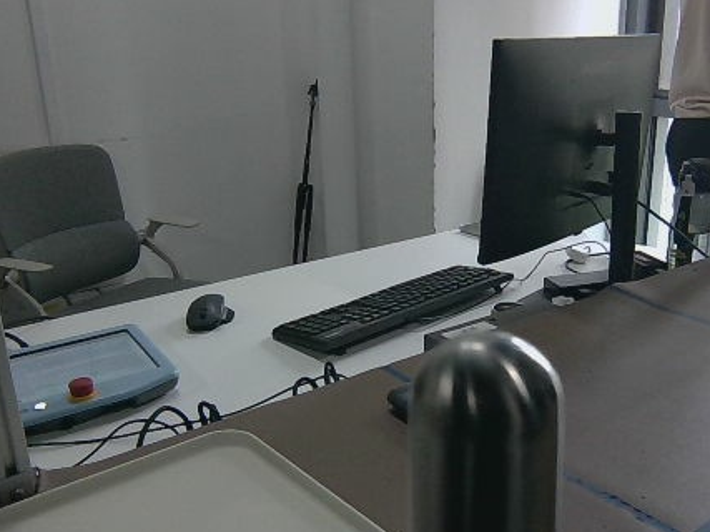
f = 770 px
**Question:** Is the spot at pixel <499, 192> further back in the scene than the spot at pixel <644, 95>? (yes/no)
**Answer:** No.

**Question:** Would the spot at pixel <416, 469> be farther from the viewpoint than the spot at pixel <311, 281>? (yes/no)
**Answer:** No.

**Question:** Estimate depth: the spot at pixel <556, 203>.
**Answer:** Roughly 119.6 centimeters.

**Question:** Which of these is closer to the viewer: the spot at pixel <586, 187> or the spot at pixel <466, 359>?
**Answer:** The spot at pixel <466, 359> is closer to the camera.

